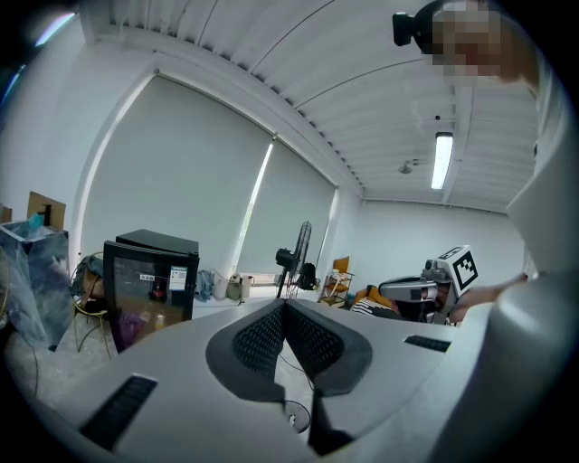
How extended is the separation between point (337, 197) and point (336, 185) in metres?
0.261

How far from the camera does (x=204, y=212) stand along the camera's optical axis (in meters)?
1.324

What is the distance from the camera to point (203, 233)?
1.356 m

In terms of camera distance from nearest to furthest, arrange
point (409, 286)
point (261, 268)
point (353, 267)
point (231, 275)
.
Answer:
point (409, 286) < point (231, 275) < point (261, 268) < point (353, 267)

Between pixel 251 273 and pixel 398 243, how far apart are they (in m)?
3.069

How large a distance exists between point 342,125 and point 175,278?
7.809ft

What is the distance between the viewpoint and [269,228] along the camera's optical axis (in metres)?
1.892

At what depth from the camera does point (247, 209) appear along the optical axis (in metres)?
1.643

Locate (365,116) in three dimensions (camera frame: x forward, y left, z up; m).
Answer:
(1.265, -0.976, 1.481)

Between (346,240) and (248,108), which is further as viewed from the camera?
(346,240)

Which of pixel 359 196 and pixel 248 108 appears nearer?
pixel 248 108

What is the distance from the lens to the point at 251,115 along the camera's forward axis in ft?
4.472

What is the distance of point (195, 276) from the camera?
52.0cm

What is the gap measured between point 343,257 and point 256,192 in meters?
2.433

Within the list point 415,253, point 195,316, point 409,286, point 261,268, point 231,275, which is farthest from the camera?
point 415,253

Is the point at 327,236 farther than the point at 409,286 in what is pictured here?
Yes

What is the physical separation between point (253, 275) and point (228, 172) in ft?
4.508

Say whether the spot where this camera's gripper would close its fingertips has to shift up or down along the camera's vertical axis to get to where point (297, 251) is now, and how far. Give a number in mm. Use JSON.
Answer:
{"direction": "down", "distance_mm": 115}

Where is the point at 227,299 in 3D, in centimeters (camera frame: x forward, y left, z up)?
(140.1, 69.1, -75.4)

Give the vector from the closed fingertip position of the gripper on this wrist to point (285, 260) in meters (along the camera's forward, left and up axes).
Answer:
(1.159, 0.034, -0.202)

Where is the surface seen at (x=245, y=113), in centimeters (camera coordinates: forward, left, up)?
(130.9, 51.7, 146.9)

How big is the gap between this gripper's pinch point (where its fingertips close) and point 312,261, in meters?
2.608

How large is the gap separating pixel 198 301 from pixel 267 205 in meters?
1.409

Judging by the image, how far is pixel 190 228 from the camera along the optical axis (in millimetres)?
1259

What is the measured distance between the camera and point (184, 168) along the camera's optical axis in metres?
1.099

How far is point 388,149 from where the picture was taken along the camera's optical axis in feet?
5.427

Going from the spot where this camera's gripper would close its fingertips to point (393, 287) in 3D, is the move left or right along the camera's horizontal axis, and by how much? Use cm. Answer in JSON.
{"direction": "right", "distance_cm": 17.9}
